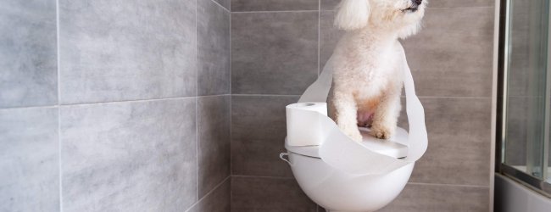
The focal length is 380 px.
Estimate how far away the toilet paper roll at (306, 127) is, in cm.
113.7
